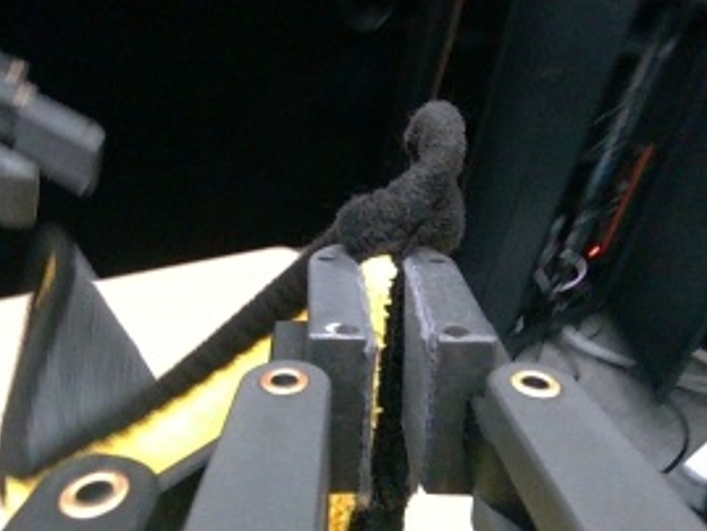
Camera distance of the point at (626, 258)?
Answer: 1.95 m
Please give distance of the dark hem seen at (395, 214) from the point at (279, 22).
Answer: 1.19 m
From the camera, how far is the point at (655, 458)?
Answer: 1.66 m
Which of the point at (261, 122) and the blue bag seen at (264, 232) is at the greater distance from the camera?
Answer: can't see any blue bag
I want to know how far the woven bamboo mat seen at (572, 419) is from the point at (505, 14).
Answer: no woven bamboo mat visible
